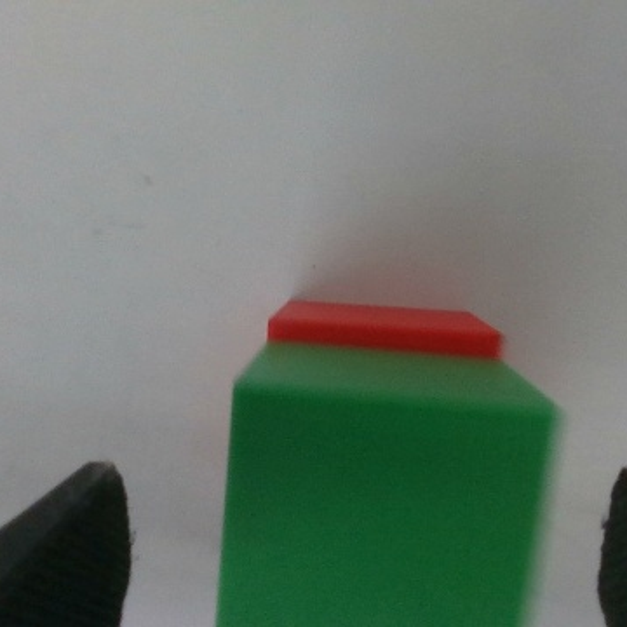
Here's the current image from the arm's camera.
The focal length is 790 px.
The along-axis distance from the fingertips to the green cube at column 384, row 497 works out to 2.8 cm.
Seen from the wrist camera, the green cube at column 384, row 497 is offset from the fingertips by 0.5 cm right.
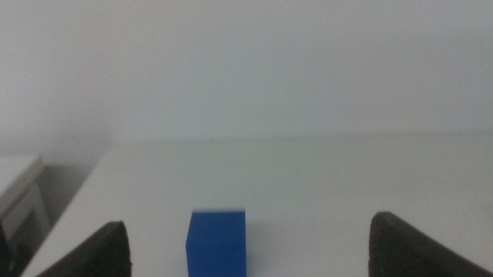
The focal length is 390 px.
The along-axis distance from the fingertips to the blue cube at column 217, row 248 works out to 16.8 cm.
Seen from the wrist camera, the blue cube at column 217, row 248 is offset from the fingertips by 2.2 cm left.
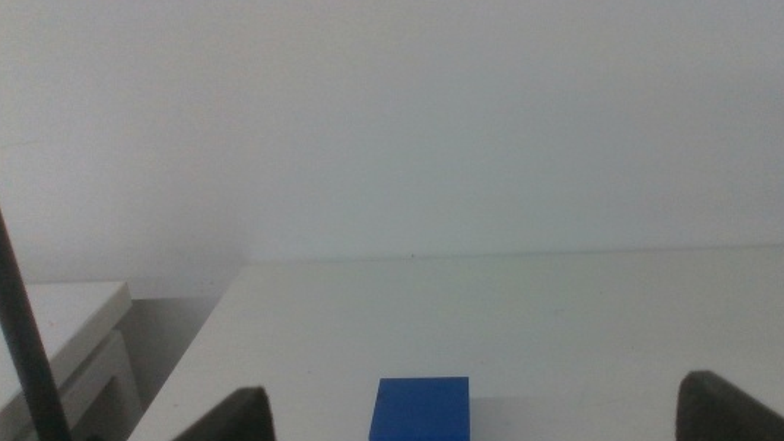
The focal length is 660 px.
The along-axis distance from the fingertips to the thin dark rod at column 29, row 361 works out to 25.8 cm.
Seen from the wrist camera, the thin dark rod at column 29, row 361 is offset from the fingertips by 26.7 cm left.
